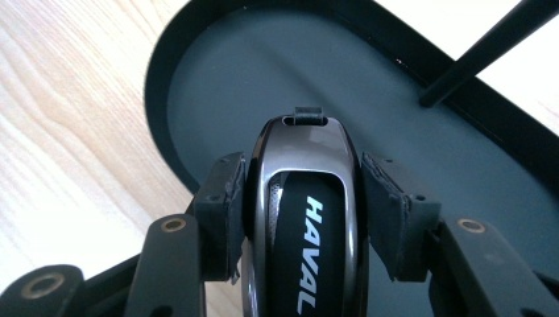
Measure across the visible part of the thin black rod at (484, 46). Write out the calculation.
Actual size ≈ 1.1 cm
Edges: (479, 39), (494, 59)
Size in pixels = √((494 - 479)² + (59 - 39)²) = 25 px
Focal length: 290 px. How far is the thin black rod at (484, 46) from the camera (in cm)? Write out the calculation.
Depth = focal length · actual size / size in pixels = 290 · 1.1 / 25 = 12.8 cm
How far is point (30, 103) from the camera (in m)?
0.206
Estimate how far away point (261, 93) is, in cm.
19.5
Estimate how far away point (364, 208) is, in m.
0.089
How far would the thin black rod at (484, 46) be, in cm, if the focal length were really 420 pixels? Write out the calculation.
Depth = focal length · actual size / size in pixels = 420 · 1.1 / 25 = 18.5 cm
